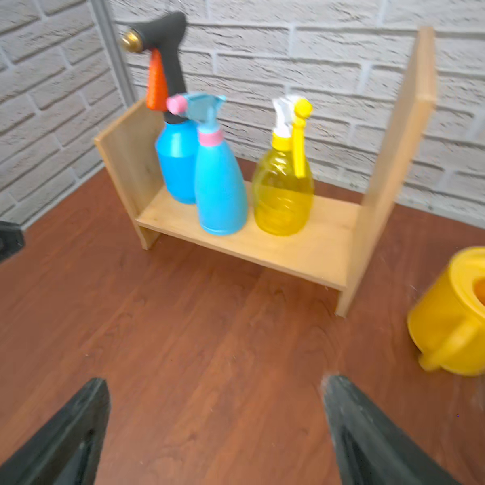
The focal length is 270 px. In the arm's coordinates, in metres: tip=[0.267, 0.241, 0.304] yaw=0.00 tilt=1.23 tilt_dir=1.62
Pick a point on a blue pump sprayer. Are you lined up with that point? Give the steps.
Blue pump sprayer: pixel (220, 189)
Going straight down, the gripper lands at: (256, 479)
Error right in the image ≈ -0.018 m
Error up in the image ≈ 0.277 m
Image right, in the arm's axes = (cos(yaw), sin(yaw)) = (cos(0.00), sin(0.00)) = (1.000, 0.000)
Image up, in the arm's axes = (-sin(yaw), cos(yaw)) = (0.000, 1.000)
Move = error right × image right + error up × image up = -0.018 × (1.000, 0.000) + 0.277 × (0.000, 1.000) = (-0.018, 0.277) m
Target = tip + move = (0.267, 0.241) + (-0.018, 0.277) = (0.249, 0.518) m
Distance to move = √((-0.018)² + 0.277²) = 0.278 m
Lined up (within 0.02 m)? 0.278 ≥ 0.02, so no
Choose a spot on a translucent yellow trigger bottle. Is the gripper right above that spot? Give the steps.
Translucent yellow trigger bottle: pixel (282, 180)
Going straight down, the gripper lands at: (256, 479)
Error right in the image ≈ 0.066 m
Error up in the image ≈ 0.269 m
Image right, in the arm's axes = (cos(yaw), sin(yaw)) = (cos(0.00), sin(0.00)) = (1.000, 0.000)
Image up, in the arm's axes = (-sin(yaw), cos(yaw)) = (0.000, 1.000)
Move = error right × image right + error up × image up = 0.066 × (1.000, 0.000) + 0.269 × (0.000, 1.000) = (0.066, 0.269) m
Target = tip + move = (0.267, 0.241) + (0.066, 0.269) = (0.333, 0.510) m
Distance to move = √(0.066² + 0.269²) = 0.277 m
Lined up (within 0.02 m)? 0.277 ≥ 0.02, so no
